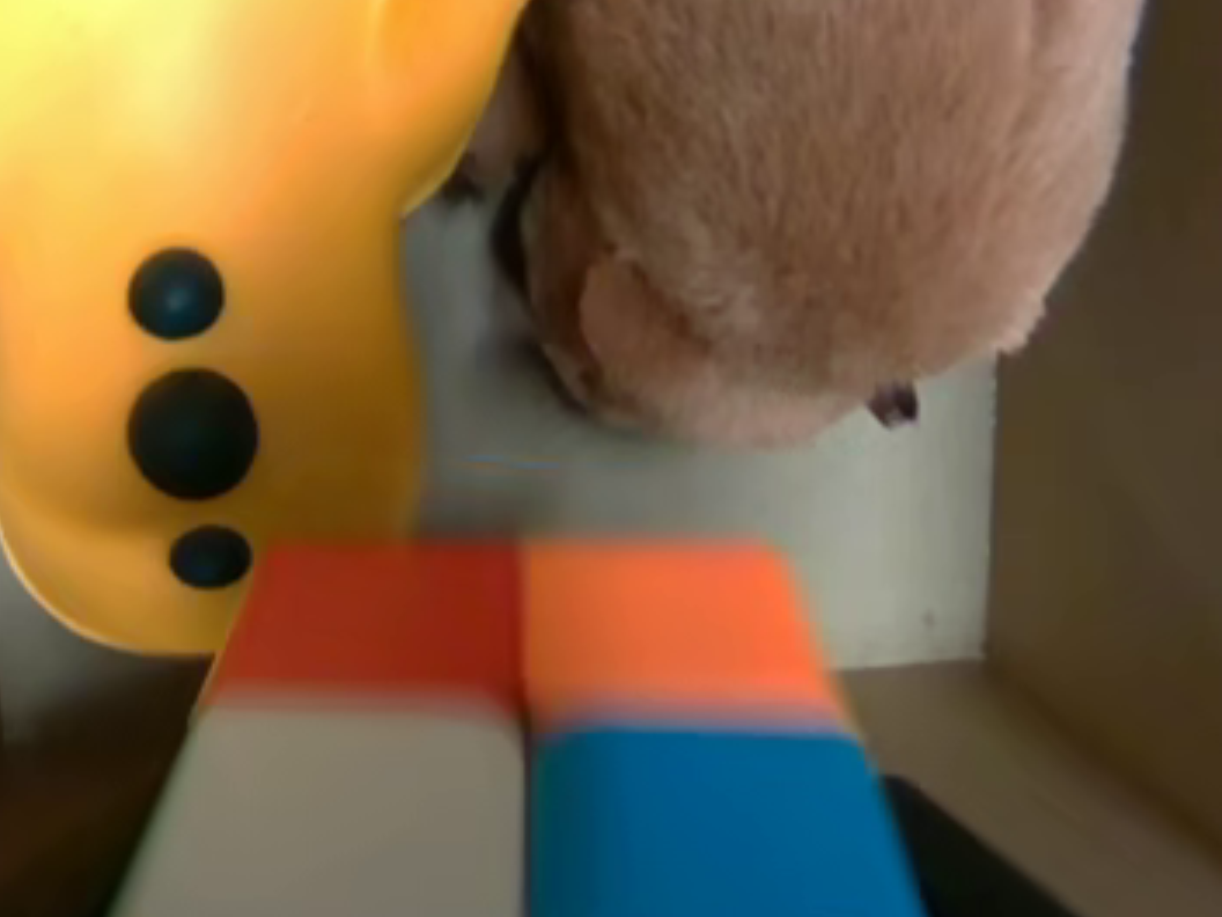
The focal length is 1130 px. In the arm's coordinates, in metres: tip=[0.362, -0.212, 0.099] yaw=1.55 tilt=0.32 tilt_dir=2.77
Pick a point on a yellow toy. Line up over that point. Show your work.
Yellow toy: at (151, 64)
Going straight down, the gripper lands at: (461, 514)
Gap right in the picture ≈ -0.037 m
Gap up in the picture ≈ 0.066 m
Picture right, in the arm's axes = (cos(yaw), sin(yaw)) = (cos(1.55), sin(1.55)) = (0.021, 1.000)
Picture up, in the arm's axes = (-sin(yaw), cos(yaw)) = (-1.000, 0.021)
Move = gap right × picture right + gap up × picture up = -0.037 × (0.021, 1.000) + 0.066 × (-1.000, 0.021) = (-0.067, -0.036) m
Goal = tip + move = (0.362, -0.212) + (-0.067, -0.036) = (0.295, -0.248) m
Length of the move = √((-0.067)² + (-0.036)²) = 0.076 m
Lined up before moving (within 0.02 m)? 0.076 ≥ 0.02, so no
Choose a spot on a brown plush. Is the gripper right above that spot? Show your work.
Brown plush: at (803, 123)
Going straight down, the gripper lands at: (461, 514)
Gap right in the picture ≈ 0.030 m
Gap up in the picture ≈ 0.060 m
Picture right, in the arm's axes = (cos(yaw), sin(yaw)) = (cos(1.55), sin(1.55)) = (0.021, 1.000)
Picture up, in the arm's axes = (-sin(yaw), cos(yaw)) = (-1.000, 0.021)
Move = gap right × picture right + gap up × picture up = 0.030 × (0.021, 1.000) + 0.060 × (-1.000, 0.021) = (-0.059, 0.031) m
Goal = tip + move = (0.362, -0.212) + (-0.059, 0.031) = (0.303, -0.181) m
Length of the move = √((-0.059)² + 0.031²) = 0.067 m
Lined up (within 0.02 m)? 0.067 ≥ 0.02, so no
